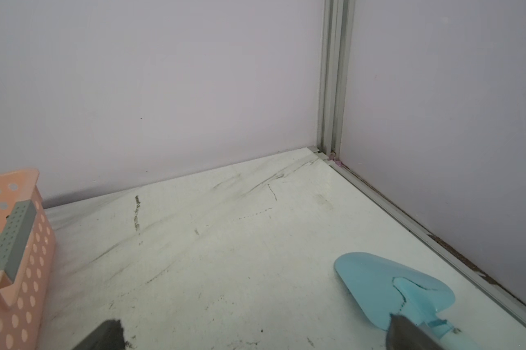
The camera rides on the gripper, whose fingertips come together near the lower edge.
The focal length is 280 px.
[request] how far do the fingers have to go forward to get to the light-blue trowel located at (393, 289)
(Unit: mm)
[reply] 86 mm
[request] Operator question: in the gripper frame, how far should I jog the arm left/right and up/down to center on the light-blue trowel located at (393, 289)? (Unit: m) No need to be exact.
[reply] 0.11 m right; 0.08 m down
